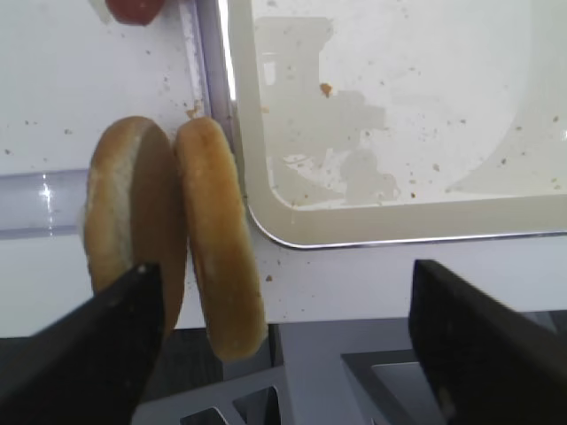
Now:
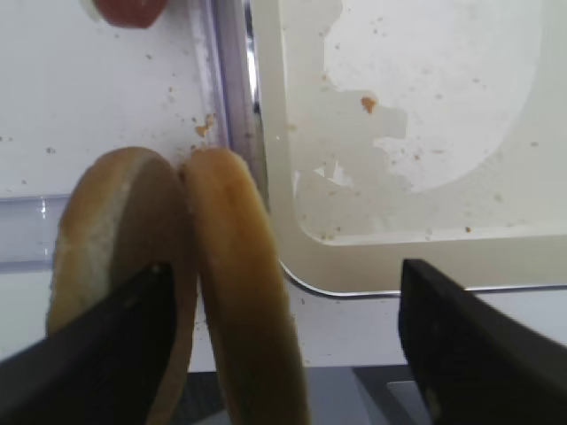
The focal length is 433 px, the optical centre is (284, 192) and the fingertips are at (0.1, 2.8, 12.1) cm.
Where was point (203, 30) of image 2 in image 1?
[191, 30]
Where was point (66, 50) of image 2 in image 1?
[80, 45]
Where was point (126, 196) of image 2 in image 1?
[138, 145]
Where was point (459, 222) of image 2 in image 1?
[406, 189]
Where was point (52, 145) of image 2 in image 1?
[69, 127]
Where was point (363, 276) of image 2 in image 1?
[326, 232]
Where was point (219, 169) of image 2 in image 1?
[198, 126]
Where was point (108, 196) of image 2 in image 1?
[125, 143]
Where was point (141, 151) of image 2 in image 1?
[145, 119]
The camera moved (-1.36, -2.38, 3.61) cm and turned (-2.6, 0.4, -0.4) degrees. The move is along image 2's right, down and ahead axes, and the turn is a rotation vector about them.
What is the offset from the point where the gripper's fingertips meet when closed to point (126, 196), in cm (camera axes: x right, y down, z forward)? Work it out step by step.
In image 1: (138, 145)
Lens distortion: small
Without the rotation = (138, 145) rotated by (2.6, -0.4, 0.4) degrees = (134, 124)
Shift in y = 124 - 196 = -72 px
Pixels from centre = 124 - 192 = -68 px
Depth = (focal length * move down - pixels from centre * move ahead) / shift = (433 * (-2.38) - (-68) * 3.61) / (-72) = (-1030.54 - (-245.48)) / (-72) = -785.06 / (-72) = 10.9 cm
Right of the camera = (x - centre x) * depth / focal length = (126 - 284) * 10.9 / 433 = -4.0 cm
Down from the camera = (y - centre y) * depth / focal length = (196 - 192) * 10.9 / 433 = 0.1 cm
Offset = (right, down, depth) - fingertips = (-4.0, 0.1, 10.9) - (0.1, 2.8, 12.1) = (-4.1, -2.7, -1.2) cm
Between the fingers? no
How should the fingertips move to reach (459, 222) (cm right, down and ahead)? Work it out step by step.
In image 1: (406, 189)
Lens distortion: small
Without the rotation = (406, 189) rotated by (2.6, -0.4, 0.4) degrees = (403, 170)
Shift in x = 403 - 459 = -56 px
Pixels from centre = 403 - 284 = 119 px
Depth = (focal length * move right - pixels from centre * move ahead) / shift = (433 * (-1.36) - 119 * 3.61) / (-56) = (-588.88 - 429.59) / (-56) = -1018.47 / (-56) = 18.2 cm
Right of the camera = (x - centre x) * depth / focal length = (459 - 284) * 18.2 / 433 = 7.4 cm
Down from the camera = (y - centre y) * depth / focal length = (222 - 192) * 18.2 / 433 = 1.3 cm
Offset = (right, down, depth) - fingertips = (7.4, 1.3, 18.2) - (0.1, 2.8, 12.1) = (7.3, -1.5, 6.1) cm
Between the fingers? no
